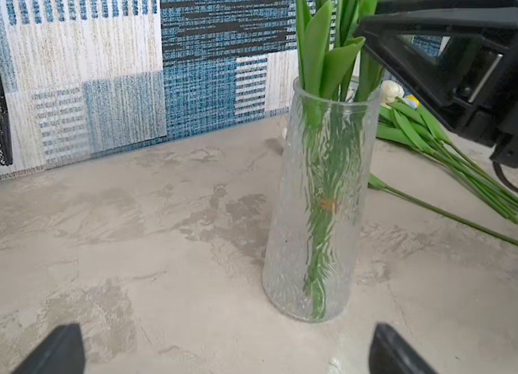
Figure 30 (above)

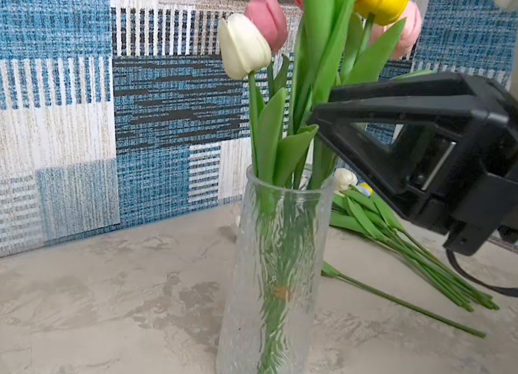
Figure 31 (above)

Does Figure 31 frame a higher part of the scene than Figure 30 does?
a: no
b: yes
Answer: b
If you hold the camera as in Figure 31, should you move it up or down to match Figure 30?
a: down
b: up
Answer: a
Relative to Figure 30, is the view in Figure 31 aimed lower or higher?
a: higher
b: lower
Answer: a
